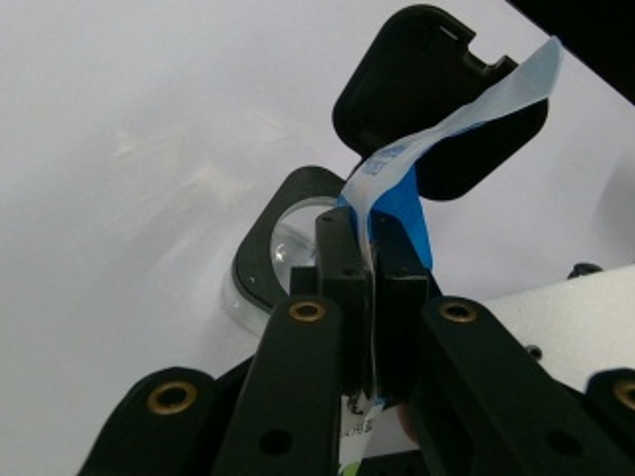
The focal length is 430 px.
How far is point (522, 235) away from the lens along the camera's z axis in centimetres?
34.2

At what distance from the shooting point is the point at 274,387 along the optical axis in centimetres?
5.8

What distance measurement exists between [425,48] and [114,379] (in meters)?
0.221

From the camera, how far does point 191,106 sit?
29.2 centimetres

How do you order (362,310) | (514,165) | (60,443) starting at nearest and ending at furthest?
(362,310) < (60,443) < (514,165)

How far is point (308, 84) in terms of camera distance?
0.326 meters

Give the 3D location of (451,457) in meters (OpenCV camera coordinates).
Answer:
(0.021, 0.035, 0.068)

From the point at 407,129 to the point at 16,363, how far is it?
226 mm

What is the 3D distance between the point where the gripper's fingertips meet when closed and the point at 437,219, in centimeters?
22.5

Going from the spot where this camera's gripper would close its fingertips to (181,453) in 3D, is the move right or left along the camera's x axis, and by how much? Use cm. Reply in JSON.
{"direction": "left", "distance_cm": 2.4}

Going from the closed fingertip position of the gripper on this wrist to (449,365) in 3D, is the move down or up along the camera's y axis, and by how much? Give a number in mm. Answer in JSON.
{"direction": "down", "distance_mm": 17}

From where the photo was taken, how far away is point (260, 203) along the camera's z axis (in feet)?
0.937

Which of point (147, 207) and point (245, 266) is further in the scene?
point (147, 207)

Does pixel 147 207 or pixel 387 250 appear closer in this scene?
pixel 387 250

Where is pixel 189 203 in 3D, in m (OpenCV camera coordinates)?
(-0.081, -0.022, 0.271)

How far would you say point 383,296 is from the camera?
84 mm

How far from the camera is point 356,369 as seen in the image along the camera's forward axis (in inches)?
3.31

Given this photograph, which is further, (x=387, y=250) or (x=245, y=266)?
(x=245, y=266)

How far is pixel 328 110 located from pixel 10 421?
0.893 feet

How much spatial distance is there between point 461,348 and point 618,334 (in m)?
0.071

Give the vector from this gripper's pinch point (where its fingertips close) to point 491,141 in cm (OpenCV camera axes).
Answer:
(6.2, -4.1, 6.4)

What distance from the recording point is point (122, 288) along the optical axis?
0.244 metres

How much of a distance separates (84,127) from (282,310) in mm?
249

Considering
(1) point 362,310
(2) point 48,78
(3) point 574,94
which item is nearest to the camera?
(1) point 362,310

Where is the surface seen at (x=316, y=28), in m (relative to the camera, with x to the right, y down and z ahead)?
(-0.001, -0.168, 0.345)

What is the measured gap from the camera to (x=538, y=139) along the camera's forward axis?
37.8 cm
